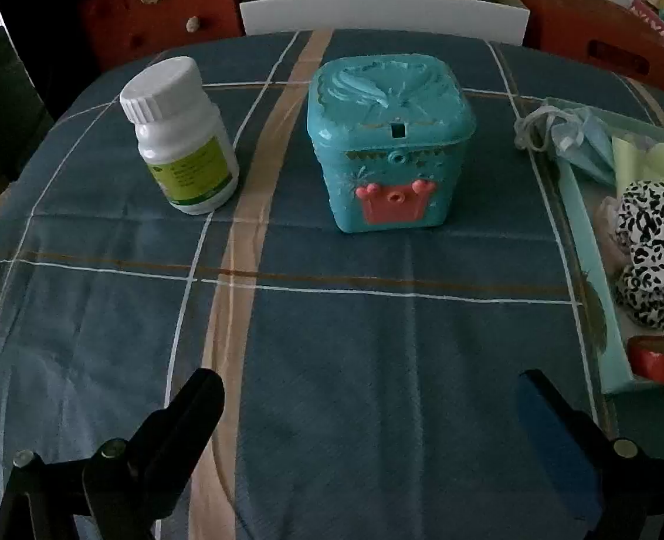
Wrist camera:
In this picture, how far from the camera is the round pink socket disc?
not in frame
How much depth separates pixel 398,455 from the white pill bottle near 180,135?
3.2 centimeters
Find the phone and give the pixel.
not found
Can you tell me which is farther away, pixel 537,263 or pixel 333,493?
pixel 537,263
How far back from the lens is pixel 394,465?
15.1 centimeters
